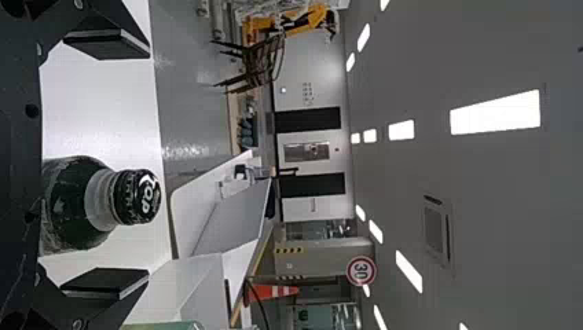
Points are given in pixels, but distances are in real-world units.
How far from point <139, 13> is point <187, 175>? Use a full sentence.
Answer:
Measured point to point, point <187, 175> and point <139, 13> are 223 centimetres apart.
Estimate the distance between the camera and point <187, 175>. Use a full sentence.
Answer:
Along the camera's viewing axis, point <187, 175> is 260 centimetres out.
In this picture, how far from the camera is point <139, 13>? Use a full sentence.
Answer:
The z-distance from the camera to point <139, 13> is 50 centimetres.
